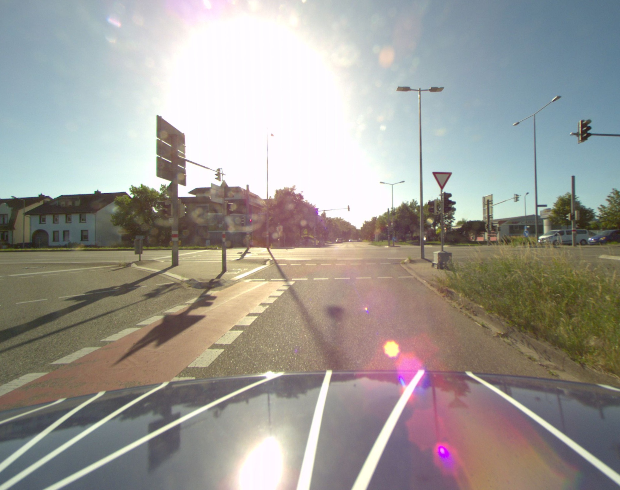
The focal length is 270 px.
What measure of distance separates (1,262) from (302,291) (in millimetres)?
21073

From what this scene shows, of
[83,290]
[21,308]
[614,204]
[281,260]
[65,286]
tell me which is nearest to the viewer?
[21,308]

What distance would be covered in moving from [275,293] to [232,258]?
10.7m

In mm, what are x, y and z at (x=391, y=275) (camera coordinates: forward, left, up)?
(10140, -3146, -1134)

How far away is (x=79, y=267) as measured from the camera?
48.0 feet

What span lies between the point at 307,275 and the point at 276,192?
56445 mm

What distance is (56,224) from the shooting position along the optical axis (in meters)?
51.3

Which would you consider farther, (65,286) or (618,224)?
(618,224)

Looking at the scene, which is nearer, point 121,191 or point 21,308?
point 21,308

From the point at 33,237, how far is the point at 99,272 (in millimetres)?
56887

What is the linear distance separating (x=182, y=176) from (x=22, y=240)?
61.8 metres

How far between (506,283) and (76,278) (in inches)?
560

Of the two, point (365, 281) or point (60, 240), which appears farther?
point (60, 240)

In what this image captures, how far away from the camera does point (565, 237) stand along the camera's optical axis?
99.7 ft

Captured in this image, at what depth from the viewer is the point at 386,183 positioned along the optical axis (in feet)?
117

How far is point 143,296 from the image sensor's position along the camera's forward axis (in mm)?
7855

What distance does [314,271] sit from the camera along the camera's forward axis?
451 inches

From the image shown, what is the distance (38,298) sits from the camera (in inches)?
317

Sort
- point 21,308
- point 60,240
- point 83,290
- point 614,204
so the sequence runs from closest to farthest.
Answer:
point 21,308
point 83,290
point 614,204
point 60,240

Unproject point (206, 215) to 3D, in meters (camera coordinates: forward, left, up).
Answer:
(52.28, 19.06, 5.62)

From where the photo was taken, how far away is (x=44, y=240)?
52.4 metres

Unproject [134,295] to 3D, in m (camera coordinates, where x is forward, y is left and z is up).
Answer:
(8.03, 4.82, -1.39)

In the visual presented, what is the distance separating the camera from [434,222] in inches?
2405
